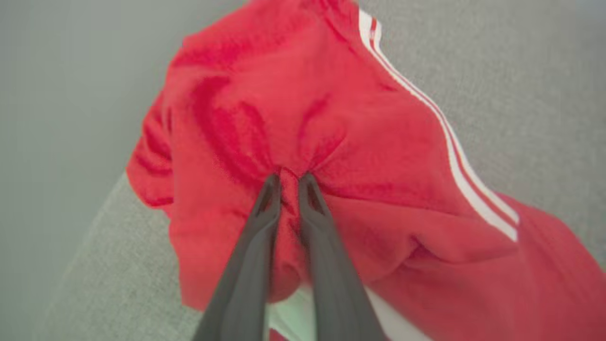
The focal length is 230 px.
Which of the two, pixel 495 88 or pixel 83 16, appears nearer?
pixel 495 88

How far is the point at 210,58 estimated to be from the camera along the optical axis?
14.6 centimetres

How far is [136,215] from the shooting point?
6.37 inches

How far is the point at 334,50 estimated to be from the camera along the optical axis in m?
0.152

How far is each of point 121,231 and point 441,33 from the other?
28.1 centimetres

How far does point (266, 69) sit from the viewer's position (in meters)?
0.141

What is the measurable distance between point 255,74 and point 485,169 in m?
0.157

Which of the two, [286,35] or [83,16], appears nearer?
[286,35]

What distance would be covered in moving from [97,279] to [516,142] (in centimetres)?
30.2

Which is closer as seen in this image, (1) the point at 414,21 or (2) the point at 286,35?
(2) the point at 286,35

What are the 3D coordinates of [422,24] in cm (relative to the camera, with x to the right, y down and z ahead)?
(9.7, -11.1, 18.1)

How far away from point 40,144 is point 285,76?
0.897 ft

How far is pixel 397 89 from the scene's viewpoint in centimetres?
14.4

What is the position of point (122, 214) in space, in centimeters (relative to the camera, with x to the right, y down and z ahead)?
(-12.9, 3.7, 16.4)

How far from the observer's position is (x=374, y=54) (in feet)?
0.522

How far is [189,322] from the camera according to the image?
5.49 inches

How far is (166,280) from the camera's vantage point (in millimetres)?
147
